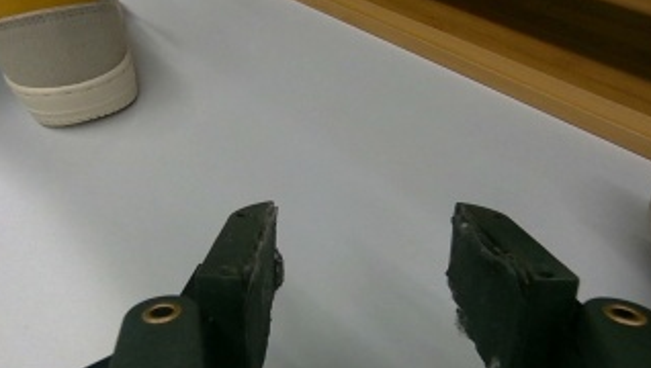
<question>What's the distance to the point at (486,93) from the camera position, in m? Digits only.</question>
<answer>0.25</answer>
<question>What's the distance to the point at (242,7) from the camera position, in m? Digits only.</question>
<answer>0.33</answer>
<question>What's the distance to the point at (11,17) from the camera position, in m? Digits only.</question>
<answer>0.19</answer>
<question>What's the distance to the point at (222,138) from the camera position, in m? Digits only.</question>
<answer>0.22</answer>
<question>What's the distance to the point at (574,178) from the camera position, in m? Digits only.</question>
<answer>0.21</answer>
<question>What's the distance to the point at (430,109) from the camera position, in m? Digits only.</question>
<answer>0.24</answer>
